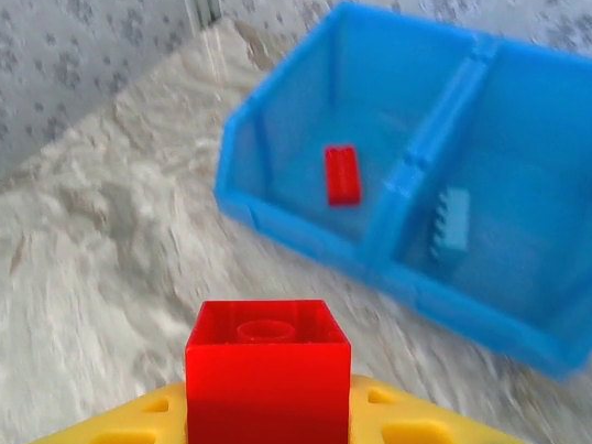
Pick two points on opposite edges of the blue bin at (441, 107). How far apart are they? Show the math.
Physical size ~ 24.4 cm
Edges: (385, 291), (510, 41)
Size in the image = sqrt((510 - 385)**2 + (291 - 41)**2) = 280 px
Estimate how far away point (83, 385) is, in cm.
36.3
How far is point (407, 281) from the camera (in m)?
0.322
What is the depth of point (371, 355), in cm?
35.0
